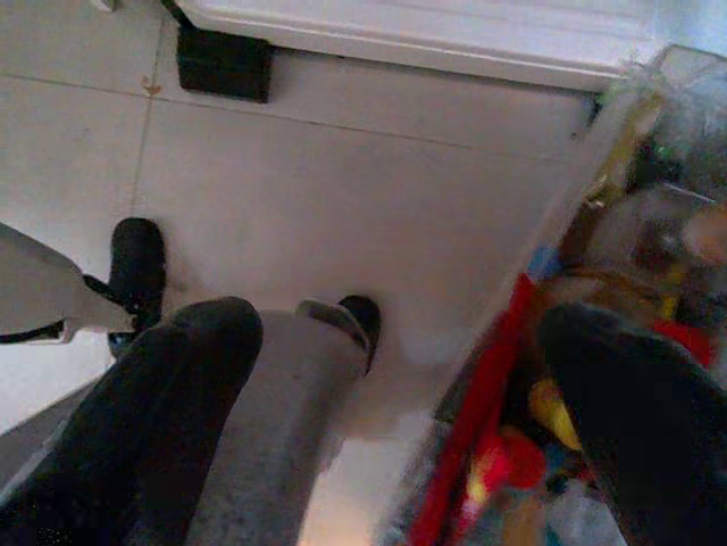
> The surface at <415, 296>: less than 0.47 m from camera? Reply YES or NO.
NO.
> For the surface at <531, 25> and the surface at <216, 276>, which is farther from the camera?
The surface at <216, 276>.
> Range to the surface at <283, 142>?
0.617 m.
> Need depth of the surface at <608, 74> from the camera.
0.533 m.
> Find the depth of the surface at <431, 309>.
0.622 m.
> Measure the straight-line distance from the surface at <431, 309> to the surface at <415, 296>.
0.028 m.
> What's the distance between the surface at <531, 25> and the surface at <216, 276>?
0.502 m.
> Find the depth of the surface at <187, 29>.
0.580 m.
